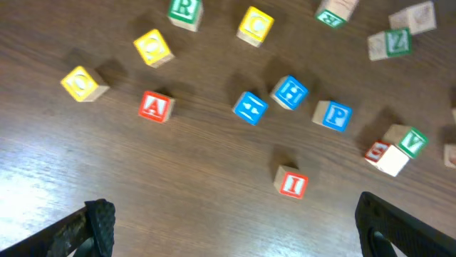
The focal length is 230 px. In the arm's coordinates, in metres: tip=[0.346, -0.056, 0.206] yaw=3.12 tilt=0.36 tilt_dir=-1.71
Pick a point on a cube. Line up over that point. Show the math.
Cube: at (288, 93)
Where the gripper would land: (220, 137)
Error right in the picture ~ 0.081 m
Error up in the picture ~ 0.057 m
Picture right, in the arm's axes = (cos(yaw), sin(yaw)) = (cos(3.12), sin(3.12)) = (-1.000, 0.022)
Picture up, in the arm's axes = (-sin(yaw), cos(yaw)) = (-0.022, -1.000)
Move = error right * picture right + error up * picture up = 0.081 * (-1.000, 0.022) + 0.057 * (-0.022, -1.000) = (-0.082, -0.055) m
Goal = tip + move = (0.346, -0.056) + (-0.082, -0.055) = (0.264, -0.111) m
Distance to move = sqrt((-0.082)**2 + (-0.055)**2) = 0.099 m
Already lined up (within 0.02 m)? 0.099 >= 0.02, so no
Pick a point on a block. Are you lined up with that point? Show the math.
Block: at (257, 22)
Where the gripper would land: (220, 137)
Error right in the picture ~ 0.041 m
Error up in the picture ~ 0.137 m
Picture right, in the arm's axes = (cos(yaw), sin(yaw)) = (cos(3.12), sin(3.12)) = (-1.000, 0.022)
Picture up, in the arm's axes = (-sin(yaw), cos(yaw)) = (-0.022, -1.000)
Move = error right * picture right + error up * picture up = 0.041 * (-1.000, 0.022) + 0.137 * (-0.022, -1.000) = (-0.044, -0.136) m
Goal = tip + move = (0.346, -0.056) + (-0.044, -0.136) = (0.302, -0.192) m
Distance to move = sqrt((-0.044)**2 + (-0.136)**2) = 0.143 m
Lined up (within 0.02 m)? 0.143 >= 0.02, so no
